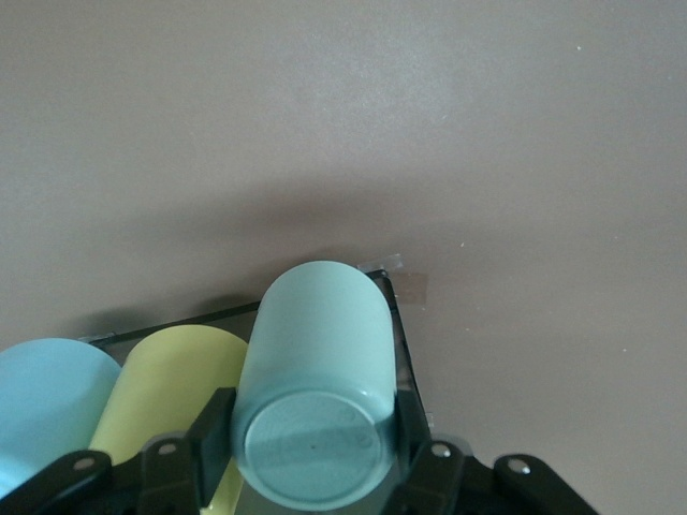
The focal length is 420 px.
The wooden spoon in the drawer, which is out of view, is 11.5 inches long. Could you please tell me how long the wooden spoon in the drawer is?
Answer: The wooden spoon in the drawer is 11.5 inches long.
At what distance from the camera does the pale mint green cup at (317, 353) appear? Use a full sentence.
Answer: The pale mint green cup at (317, 353) appears at a camera distance of 14.0 cm.
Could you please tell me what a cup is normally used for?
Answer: A cup is normally used for holding drinks.
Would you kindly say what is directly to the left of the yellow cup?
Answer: A light blue cup is directly to the left of the yellow cup.
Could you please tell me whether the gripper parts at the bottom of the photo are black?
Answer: Yes, the gripper parts at the bottom are black.
